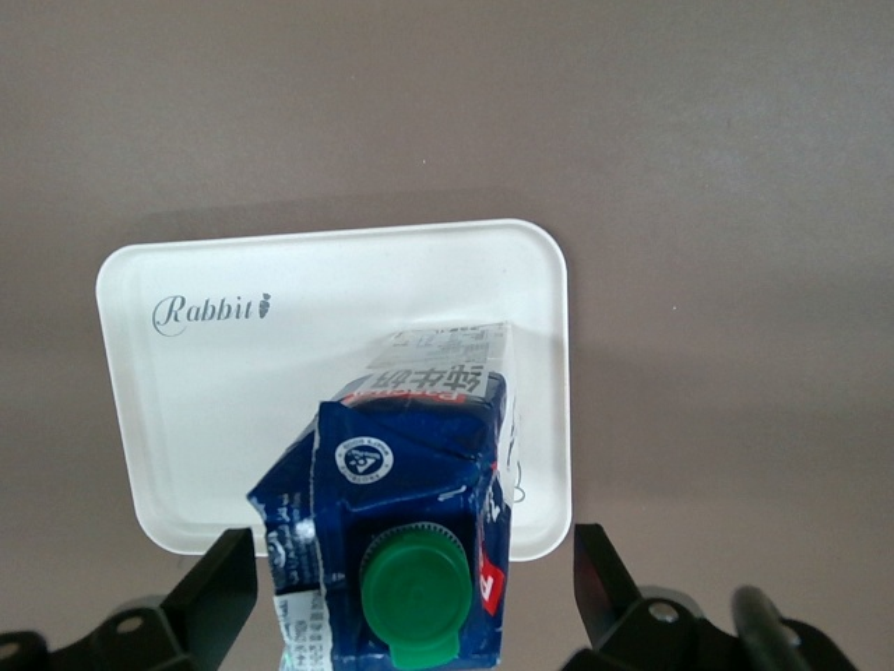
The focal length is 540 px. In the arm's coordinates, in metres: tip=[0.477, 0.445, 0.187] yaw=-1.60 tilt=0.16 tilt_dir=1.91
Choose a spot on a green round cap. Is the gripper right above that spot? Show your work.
Green round cap: pixel (416, 601)
Spot straight below the gripper: (414, 534)
Offset right in the image ≈ 0.004 m
Offset up in the image ≈ -0.009 m
Image right, in the arm's axes = (cos(yaw), sin(yaw)) = (cos(-1.60), sin(-1.60)) = (-0.029, -1.000)
Image up, in the arm's axes = (-sin(yaw), cos(yaw)) = (1.000, -0.029)
Move = offset right × image right + offset up × image up = 0.004 × (-0.029, -1.000) + (-0.009) × (1.000, -0.029) = (-0.009, -0.004) m
New position = tip + move = (0.477, 0.445) + (-0.009, -0.004) = (0.468, 0.441) m
Length of the move = √((-0.009)² + (-0.004)²) = 0.010 m
Lined up (within 0.02 m)? 0.010 < 0.02, so yes
